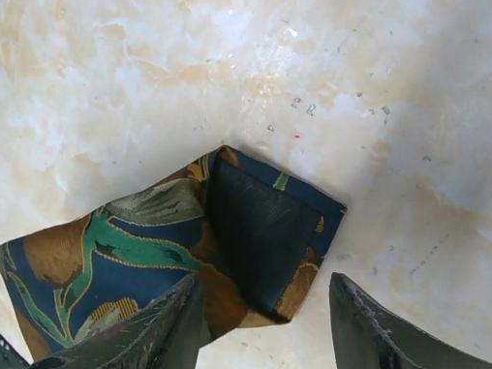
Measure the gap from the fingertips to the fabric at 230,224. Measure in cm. ~4.0cm
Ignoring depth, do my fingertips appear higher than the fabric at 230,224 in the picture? no
